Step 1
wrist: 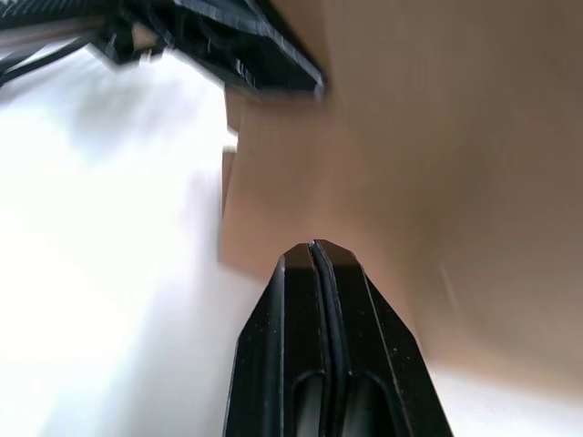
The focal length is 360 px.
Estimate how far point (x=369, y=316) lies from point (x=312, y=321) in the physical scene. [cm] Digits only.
1.0
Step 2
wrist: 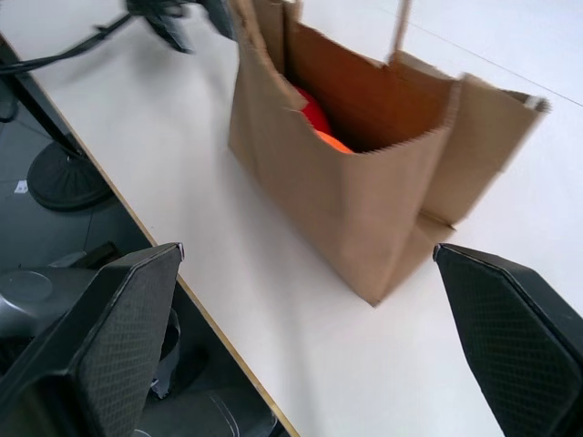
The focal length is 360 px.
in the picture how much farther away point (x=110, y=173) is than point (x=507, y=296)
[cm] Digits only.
26.3
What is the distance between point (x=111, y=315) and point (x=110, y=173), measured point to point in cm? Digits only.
30.6
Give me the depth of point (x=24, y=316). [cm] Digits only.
35.6
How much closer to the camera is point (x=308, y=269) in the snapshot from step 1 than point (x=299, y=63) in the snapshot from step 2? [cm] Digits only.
17.5
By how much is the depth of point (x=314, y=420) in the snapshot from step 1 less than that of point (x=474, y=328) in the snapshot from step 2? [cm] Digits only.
2.2
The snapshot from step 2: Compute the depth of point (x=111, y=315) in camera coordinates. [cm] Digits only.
6.2
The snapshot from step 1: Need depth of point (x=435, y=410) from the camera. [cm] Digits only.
5.4
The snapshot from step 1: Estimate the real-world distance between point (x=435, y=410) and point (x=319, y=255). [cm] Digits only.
3.6
